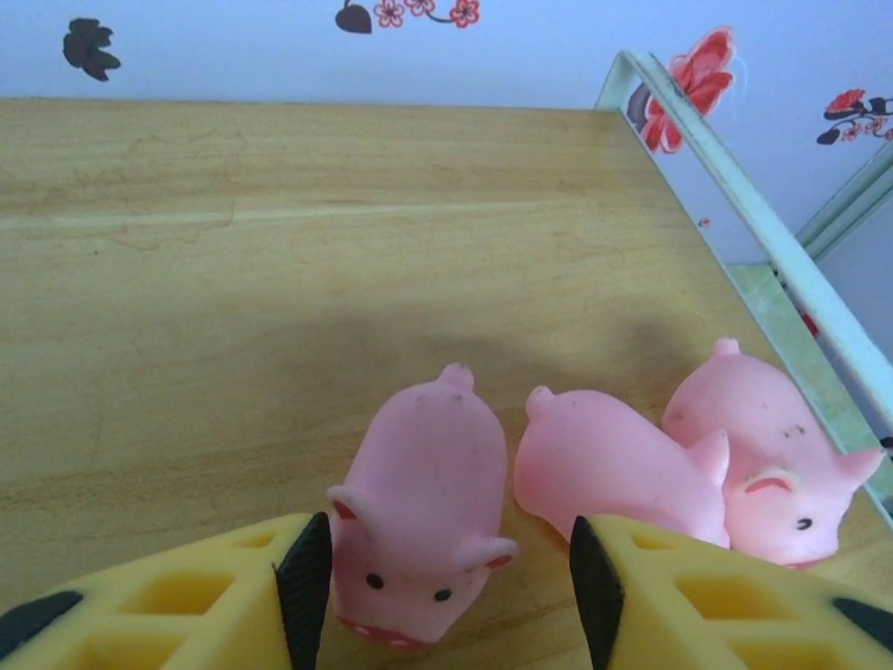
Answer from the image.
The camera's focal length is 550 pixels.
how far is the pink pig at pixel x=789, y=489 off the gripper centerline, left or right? right by 6.6 cm
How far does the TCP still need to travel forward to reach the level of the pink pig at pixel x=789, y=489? 1.1 cm
